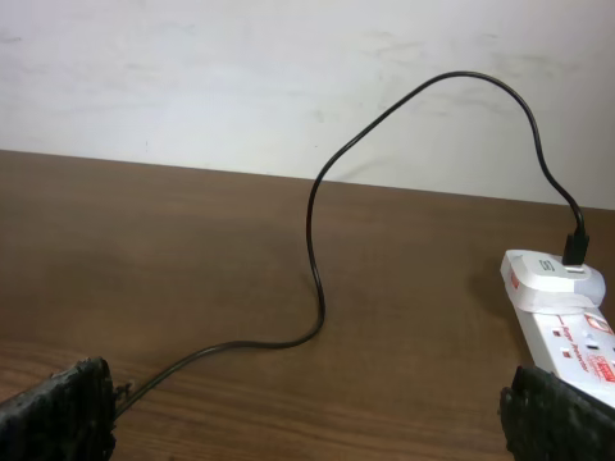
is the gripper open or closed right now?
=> it's open, with its two dark fingers well apart at the bottom corners.
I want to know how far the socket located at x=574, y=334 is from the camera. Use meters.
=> 0.322 m
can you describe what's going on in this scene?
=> a black cable curves across a brown wooden surface and up in front of a pale wall. its right end plugs into a white adapter sitting on a white power strip with red markings. two dark gripper fingers show at the bottom corners.
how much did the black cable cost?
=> i can't tell its price from the photo.
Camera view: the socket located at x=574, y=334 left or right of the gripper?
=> Right
